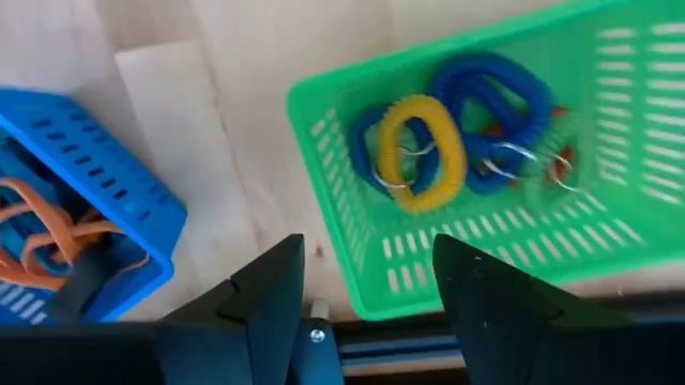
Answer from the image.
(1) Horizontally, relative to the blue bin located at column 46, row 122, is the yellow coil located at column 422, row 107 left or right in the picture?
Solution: right
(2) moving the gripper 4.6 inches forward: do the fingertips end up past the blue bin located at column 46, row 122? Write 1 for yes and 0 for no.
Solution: 1
